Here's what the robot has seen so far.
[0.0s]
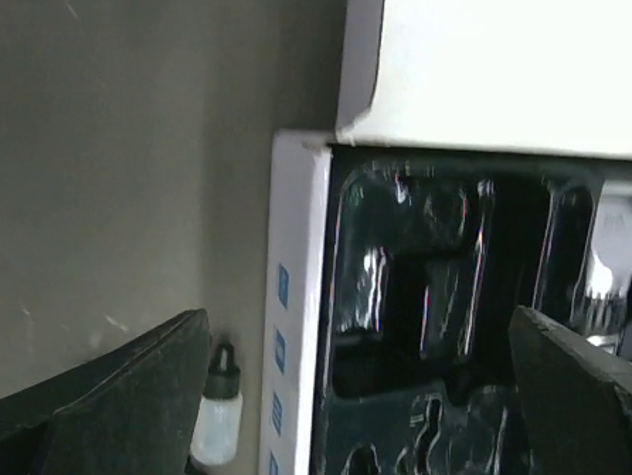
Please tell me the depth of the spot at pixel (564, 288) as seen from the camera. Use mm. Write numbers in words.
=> Two hundred sixty-two millimetres
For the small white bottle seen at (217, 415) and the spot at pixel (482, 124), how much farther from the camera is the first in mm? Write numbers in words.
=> Forty-three millimetres
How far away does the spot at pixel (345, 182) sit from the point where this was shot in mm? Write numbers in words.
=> One hundred ninety-six millimetres
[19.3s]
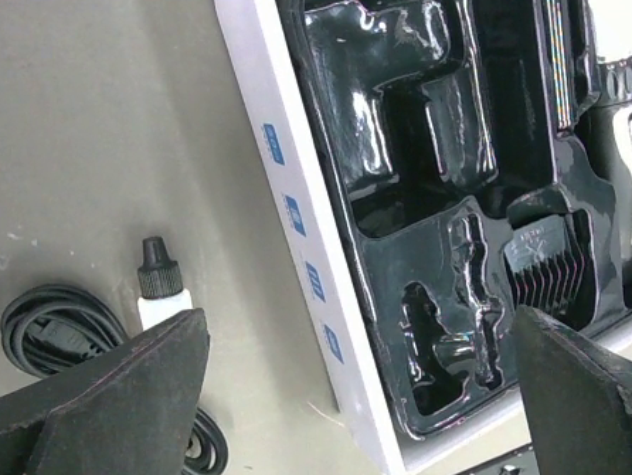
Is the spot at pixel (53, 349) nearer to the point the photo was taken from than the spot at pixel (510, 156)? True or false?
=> True
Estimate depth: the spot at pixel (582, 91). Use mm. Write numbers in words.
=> Two hundred forty-one millimetres
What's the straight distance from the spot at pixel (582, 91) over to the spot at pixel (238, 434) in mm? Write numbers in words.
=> Two hundred twenty-five millimetres
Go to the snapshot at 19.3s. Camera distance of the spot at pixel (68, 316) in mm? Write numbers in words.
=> Two hundred fifteen millimetres
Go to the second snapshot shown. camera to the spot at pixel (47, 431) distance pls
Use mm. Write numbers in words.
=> Seventy-six millimetres
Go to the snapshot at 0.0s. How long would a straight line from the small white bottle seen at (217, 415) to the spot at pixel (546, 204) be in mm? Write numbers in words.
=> One hundred seventy-five millimetres
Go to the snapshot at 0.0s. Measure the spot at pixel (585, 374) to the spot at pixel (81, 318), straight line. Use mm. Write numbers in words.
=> Two hundred one millimetres
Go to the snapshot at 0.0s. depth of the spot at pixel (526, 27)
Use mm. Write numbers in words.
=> One hundred ninety-eight millimetres
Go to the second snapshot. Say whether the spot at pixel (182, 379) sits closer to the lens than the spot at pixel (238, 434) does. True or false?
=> True
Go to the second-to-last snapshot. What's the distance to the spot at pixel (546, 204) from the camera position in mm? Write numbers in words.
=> Two hundred forty-four millimetres
